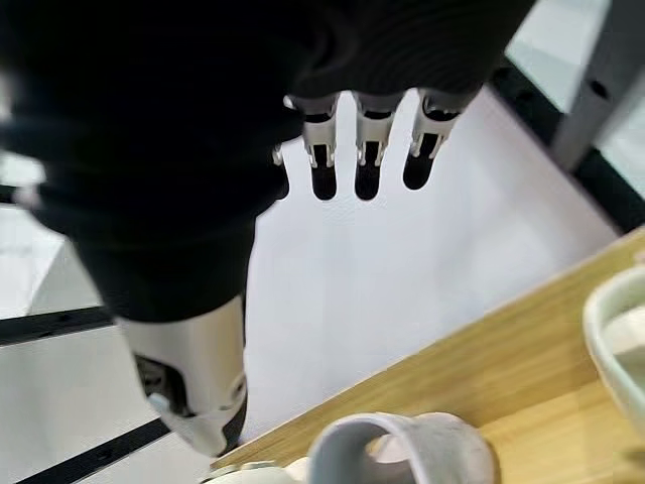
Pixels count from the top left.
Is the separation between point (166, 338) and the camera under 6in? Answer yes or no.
Yes.
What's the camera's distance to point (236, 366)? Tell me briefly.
The range from the camera to point (236, 366) is 3.3in.
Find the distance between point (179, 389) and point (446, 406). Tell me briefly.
The distance separating point (179, 389) and point (446, 406) is roughly 8.7in.
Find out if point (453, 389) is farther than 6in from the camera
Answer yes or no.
Yes.
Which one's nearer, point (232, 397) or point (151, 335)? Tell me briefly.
Of point (232, 397) and point (151, 335), the one in front from the camera's view is point (151, 335).
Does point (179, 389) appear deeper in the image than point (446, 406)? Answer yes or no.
No.
